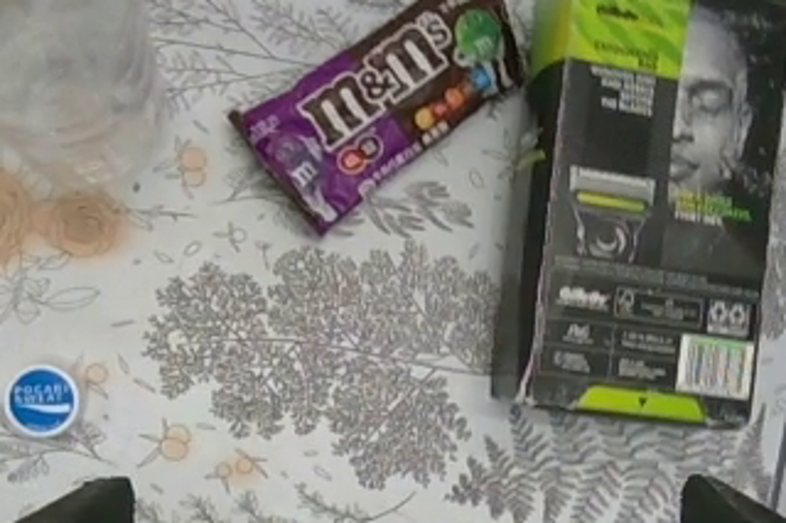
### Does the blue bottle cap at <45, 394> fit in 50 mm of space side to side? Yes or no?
yes

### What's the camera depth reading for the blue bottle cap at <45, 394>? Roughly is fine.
379 mm

